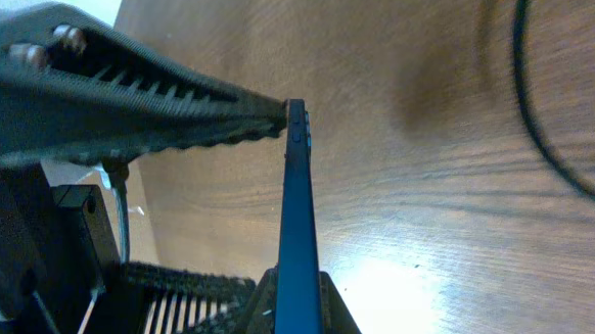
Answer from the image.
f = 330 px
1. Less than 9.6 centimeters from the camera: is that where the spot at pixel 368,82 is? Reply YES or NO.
NO
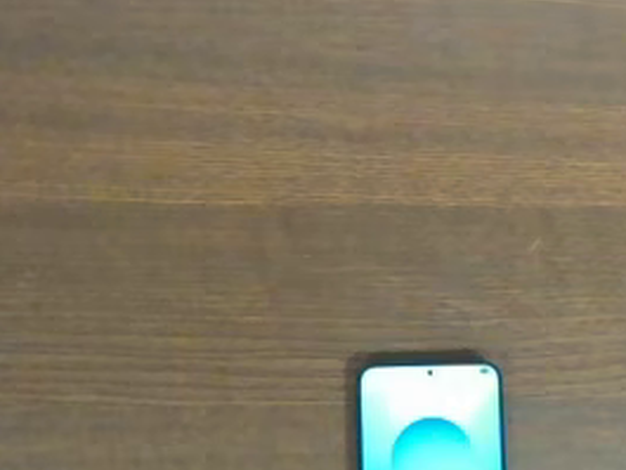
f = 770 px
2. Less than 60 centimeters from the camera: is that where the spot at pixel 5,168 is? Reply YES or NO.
YES
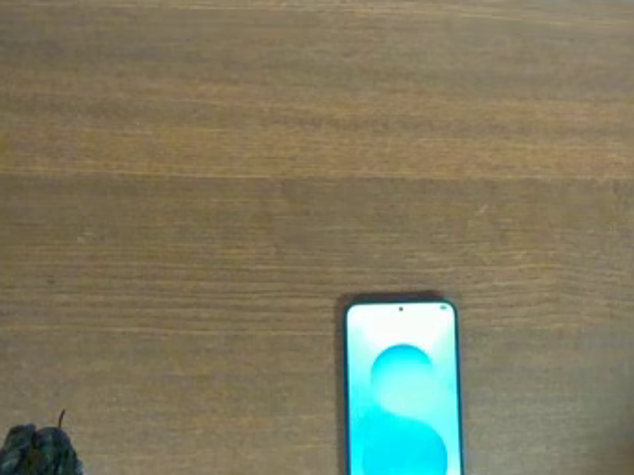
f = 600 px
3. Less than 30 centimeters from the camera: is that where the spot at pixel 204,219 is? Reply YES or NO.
NO
